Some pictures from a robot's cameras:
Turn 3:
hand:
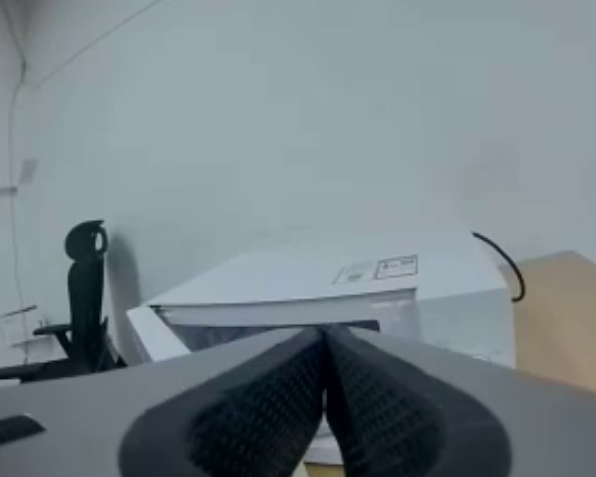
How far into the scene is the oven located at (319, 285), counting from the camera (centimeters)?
38.2 cm.

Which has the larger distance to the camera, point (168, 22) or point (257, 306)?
Point (168, 22).

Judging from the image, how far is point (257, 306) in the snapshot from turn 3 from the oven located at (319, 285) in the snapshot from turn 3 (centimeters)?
7.5 cm.

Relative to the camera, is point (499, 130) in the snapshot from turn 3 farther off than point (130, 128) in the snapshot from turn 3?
No.

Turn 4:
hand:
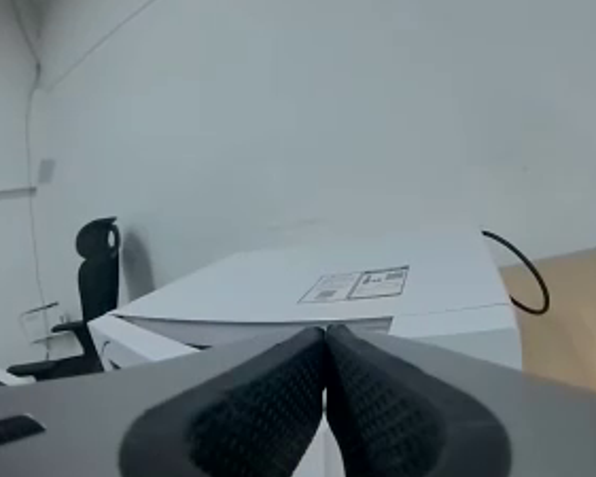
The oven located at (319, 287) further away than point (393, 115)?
No.

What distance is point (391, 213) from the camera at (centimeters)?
105.5 cm.

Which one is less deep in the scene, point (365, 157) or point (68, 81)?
Point (365, 157).

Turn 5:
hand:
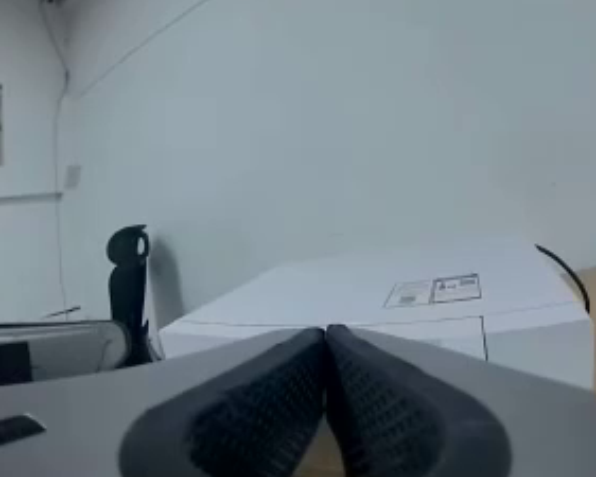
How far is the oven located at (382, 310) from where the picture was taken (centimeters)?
32.7 cm.

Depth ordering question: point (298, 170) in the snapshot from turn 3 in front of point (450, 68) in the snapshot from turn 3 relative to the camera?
No.

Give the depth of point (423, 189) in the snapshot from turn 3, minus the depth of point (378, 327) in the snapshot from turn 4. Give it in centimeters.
82.9 cm.

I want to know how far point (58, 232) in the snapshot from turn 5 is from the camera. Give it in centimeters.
209.7 cm.

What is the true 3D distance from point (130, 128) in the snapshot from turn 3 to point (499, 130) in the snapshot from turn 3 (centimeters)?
165.9 cm.

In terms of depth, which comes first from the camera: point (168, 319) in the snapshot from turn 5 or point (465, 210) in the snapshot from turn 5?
Point (465, 210) in the snapshot from turn 5.

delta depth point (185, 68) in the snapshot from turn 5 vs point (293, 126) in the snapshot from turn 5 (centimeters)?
20.6 cm.

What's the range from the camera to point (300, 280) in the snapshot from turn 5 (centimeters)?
52.3 cm.

